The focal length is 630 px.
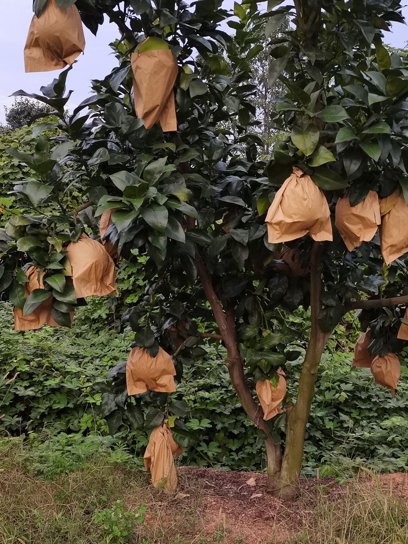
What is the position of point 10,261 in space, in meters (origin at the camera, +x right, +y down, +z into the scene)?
(-0.72, -0.04, 2.30)

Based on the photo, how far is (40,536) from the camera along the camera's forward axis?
2365 mm

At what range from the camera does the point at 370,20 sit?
237 cm

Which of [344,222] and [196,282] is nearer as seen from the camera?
[344,222]

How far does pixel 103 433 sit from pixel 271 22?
269 centimetres

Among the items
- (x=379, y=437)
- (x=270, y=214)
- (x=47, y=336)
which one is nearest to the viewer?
(x=270, y=214)

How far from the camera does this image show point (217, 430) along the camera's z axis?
13.1 feet

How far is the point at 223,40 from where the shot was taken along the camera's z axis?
2451 millimetres

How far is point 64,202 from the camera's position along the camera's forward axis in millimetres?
3041

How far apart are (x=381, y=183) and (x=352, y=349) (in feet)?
14.6

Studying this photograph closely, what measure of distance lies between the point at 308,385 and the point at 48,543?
1235 mm

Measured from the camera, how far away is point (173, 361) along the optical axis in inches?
109

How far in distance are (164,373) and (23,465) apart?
1053 millimetres

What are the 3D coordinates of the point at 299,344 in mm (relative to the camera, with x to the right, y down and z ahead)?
(811, 620, 5332)

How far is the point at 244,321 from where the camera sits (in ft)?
9.20

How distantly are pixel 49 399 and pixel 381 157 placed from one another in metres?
3.05

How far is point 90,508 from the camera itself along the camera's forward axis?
2570 mm

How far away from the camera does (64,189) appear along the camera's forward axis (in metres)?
2.32

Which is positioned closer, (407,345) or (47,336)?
(407,345)

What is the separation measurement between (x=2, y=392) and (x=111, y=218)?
8.79ft

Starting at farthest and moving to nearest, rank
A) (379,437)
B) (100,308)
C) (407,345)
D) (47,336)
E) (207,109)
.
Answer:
(100,308) > (47,336) > (379,437) > (407,345) > (207,109)

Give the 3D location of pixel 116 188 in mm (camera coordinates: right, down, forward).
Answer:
(-330, -312, 2370)

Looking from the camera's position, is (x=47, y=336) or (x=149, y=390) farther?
(x=47, y=336)
